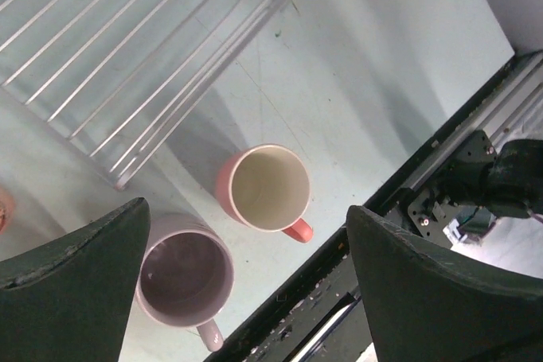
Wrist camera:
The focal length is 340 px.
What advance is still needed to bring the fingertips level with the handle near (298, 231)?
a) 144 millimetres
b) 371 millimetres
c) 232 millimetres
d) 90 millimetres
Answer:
d)
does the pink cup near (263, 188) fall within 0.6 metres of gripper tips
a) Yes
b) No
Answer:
a)
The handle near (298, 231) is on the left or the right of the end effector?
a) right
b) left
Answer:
a)
